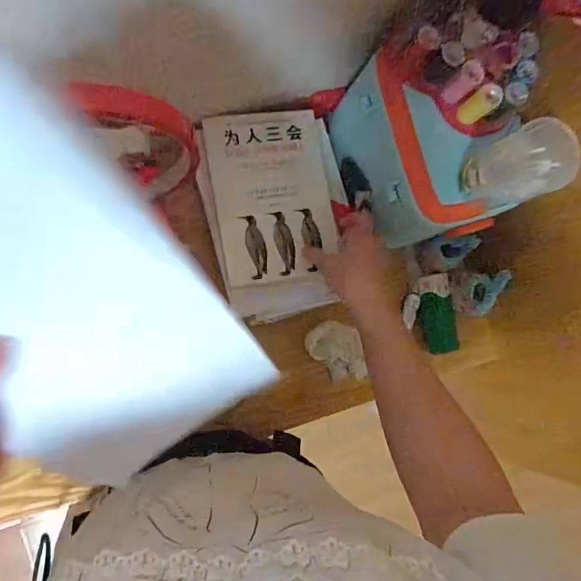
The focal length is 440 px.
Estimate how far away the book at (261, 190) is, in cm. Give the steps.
Opposite edges: (232, 115), (232, 303)
Real span ~ 23.2 cm
Apparent span = 303 - 115 = 188 px
Depth = focal length * real span / apparent span = 440 * 23.2 / 188 = 54.3 cm
